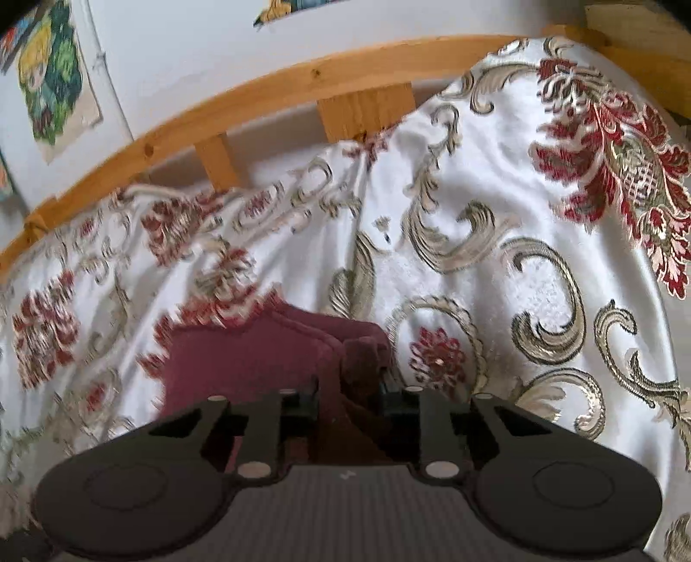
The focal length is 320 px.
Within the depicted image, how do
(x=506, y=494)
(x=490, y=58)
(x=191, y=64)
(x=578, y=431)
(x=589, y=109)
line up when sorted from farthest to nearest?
1. (x=191, y=64)
2. (x=490, y=58)
3. (x=589, y=109)
4. (x=578, y=431)
5. (x=506, y=494)

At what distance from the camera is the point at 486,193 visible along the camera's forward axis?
184 mm

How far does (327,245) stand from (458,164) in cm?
11.5

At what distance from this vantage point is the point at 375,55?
0.283 meters

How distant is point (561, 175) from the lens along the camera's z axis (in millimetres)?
149

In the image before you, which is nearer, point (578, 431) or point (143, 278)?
point (578, 431)

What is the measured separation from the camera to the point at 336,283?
0.213 meters

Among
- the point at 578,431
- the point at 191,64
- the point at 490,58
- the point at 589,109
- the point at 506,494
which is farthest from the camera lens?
the point at 191,64

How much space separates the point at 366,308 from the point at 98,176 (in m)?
0.540

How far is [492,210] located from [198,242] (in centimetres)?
31.0

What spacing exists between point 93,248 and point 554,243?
0.555 m

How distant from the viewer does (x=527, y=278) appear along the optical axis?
148mm

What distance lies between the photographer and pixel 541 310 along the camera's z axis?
13.8 centimetres

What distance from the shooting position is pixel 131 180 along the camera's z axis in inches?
16.09

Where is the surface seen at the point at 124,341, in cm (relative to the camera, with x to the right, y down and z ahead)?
(-25.8, 4.7, 29.8)

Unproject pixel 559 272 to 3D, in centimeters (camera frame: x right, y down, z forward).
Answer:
(10.8, -1.4, 13.9)

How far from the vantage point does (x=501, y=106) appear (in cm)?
19.5

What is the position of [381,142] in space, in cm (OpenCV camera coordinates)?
(3.0, -15.3, 28.5)

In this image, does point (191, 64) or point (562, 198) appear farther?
point (191, 64)

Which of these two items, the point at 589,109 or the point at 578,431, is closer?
the point at 578,431

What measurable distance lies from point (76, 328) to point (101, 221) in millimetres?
174

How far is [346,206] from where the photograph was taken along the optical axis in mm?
252

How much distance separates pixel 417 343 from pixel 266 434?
0.130 metres
